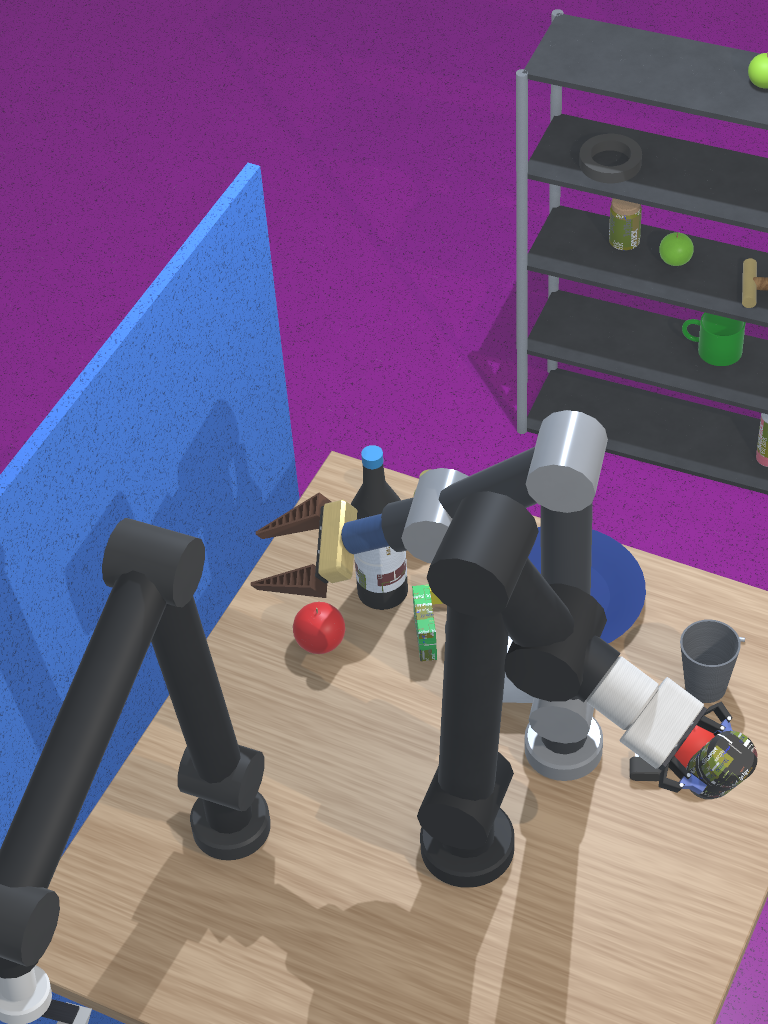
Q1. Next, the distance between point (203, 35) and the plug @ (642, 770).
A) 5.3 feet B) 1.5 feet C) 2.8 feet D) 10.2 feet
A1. D

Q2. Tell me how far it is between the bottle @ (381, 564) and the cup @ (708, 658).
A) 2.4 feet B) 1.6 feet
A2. B

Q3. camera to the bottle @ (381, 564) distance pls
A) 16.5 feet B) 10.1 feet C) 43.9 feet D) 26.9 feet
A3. B

